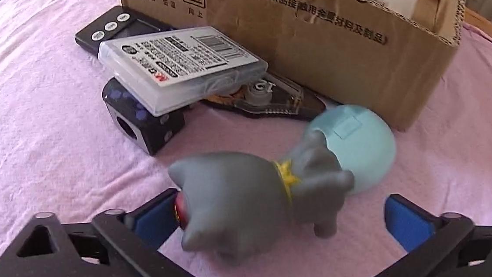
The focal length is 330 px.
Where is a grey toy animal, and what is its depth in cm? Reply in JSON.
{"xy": [240, 200], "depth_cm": 10.8}
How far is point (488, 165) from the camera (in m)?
0.20
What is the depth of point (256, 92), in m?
0.20
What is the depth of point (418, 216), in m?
0.10
